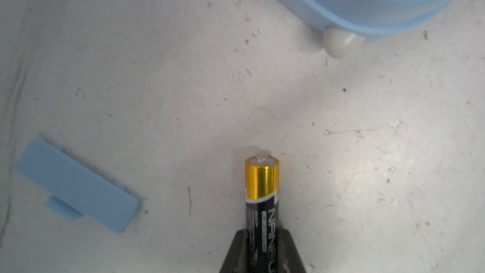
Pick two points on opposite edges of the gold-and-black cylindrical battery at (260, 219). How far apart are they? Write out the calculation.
Actual span ≈ 1.3 cm
Opposite edges: (246, 219), (277, 219)
Span in pixels = 277 - 246 = 31 px
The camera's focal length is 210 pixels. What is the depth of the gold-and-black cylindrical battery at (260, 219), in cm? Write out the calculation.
Depth = focal length * actual span / span in pixels = 210 * 1.3 / 31 = 8.8 cm
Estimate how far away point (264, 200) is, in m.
0.08
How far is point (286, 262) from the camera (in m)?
0.07
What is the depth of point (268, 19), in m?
0.08
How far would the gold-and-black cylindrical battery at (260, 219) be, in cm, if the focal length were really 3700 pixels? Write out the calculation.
Depth = focal length * actual span / span in pixels = 3700 * 1.3 / 31 = 155.2 cm
